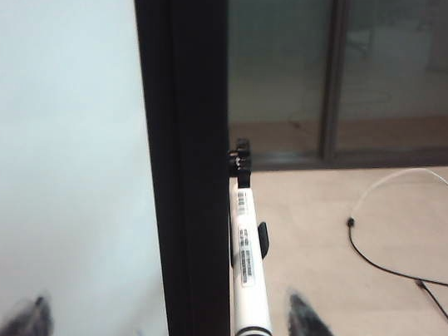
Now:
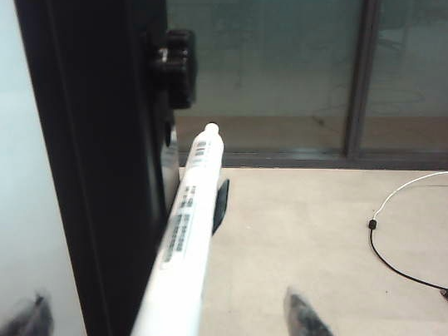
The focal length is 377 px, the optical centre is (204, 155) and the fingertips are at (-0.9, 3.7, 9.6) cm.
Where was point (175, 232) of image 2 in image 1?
[243, 263]
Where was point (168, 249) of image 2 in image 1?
[242, 274]
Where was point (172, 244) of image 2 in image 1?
[244, 271]
